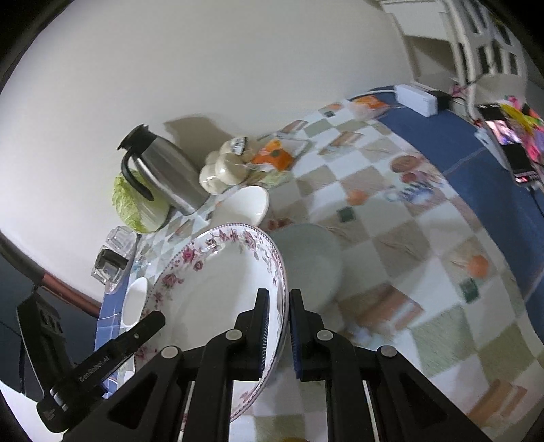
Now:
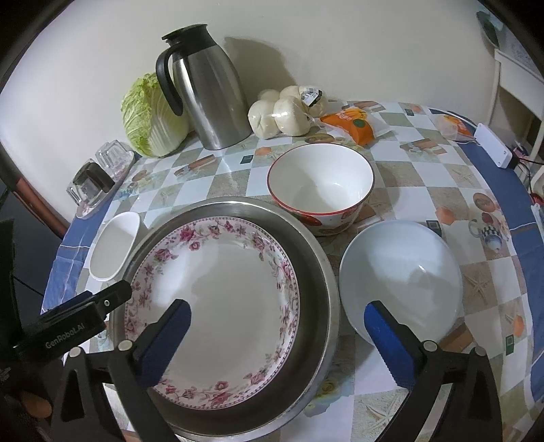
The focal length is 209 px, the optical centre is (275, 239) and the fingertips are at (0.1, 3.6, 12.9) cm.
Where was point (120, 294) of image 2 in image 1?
[148, 326]
